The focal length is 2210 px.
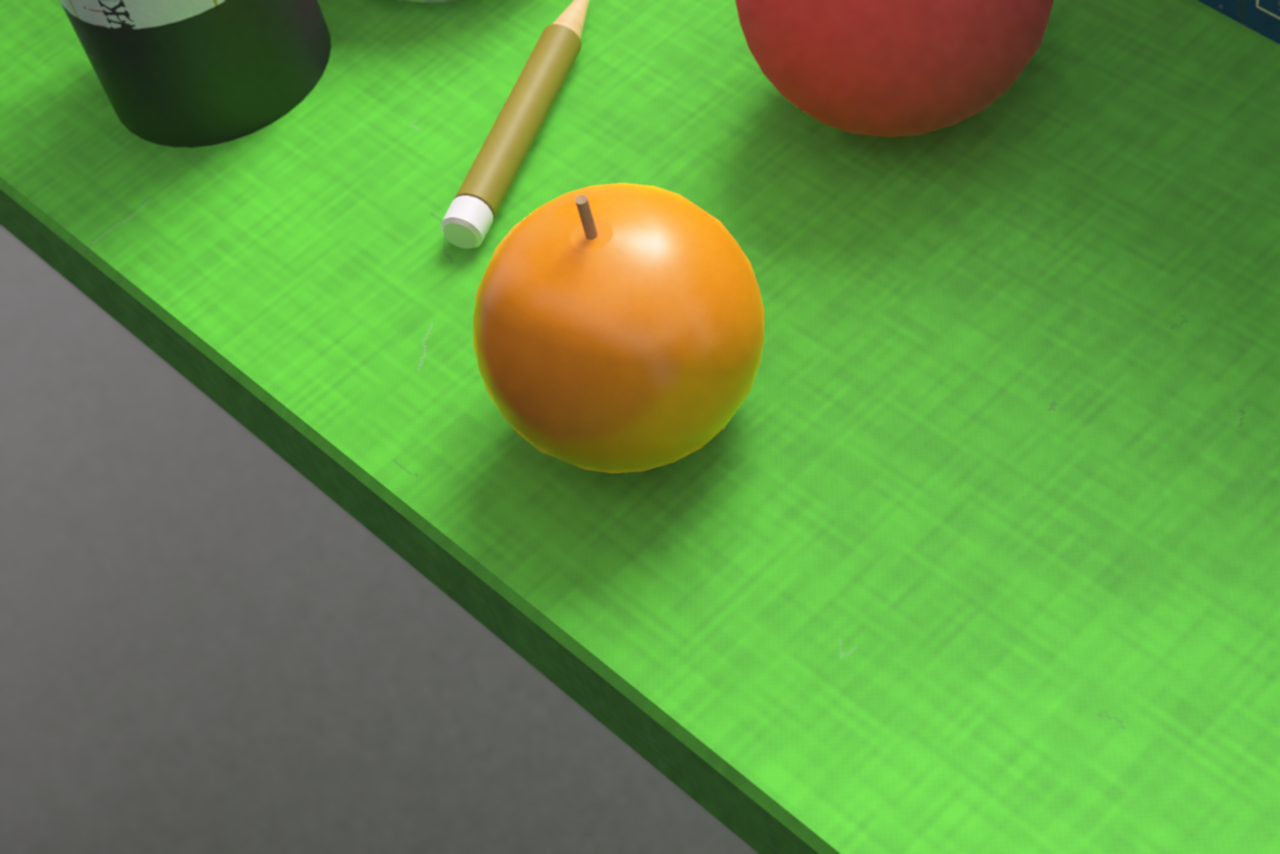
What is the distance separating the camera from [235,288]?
527 millimetres

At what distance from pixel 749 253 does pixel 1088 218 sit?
7.6 cm

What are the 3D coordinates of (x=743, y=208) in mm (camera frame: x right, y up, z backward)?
(24, 51, -513)

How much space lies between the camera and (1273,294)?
46.7 cm

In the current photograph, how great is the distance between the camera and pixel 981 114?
0.517 metres

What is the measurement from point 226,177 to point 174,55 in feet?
0.109

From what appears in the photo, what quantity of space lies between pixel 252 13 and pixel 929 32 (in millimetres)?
172

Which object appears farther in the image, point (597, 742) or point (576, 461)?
point (597, 742)

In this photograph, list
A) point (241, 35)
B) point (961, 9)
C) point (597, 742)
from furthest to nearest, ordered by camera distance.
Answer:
point (597, 742) > point (241, 35) > point (961, 9)

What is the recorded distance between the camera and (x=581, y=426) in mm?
437

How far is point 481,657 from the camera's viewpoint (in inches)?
60.47

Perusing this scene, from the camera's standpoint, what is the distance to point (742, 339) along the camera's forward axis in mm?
441

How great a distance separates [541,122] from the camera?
53.7cm

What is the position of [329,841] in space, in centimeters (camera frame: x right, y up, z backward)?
(-20.6, -27.5, -146.5)

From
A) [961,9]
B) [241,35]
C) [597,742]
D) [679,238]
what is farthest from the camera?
[597,742]

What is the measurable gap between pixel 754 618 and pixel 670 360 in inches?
2.15

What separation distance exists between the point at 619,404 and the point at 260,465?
50.69 inches

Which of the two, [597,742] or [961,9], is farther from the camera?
[597,742]

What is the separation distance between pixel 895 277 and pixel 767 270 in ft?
0.096

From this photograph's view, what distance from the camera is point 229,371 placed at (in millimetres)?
512

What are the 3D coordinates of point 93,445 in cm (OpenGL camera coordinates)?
(-42.9, -1.5, -173.3)

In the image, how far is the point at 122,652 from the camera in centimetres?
159.8
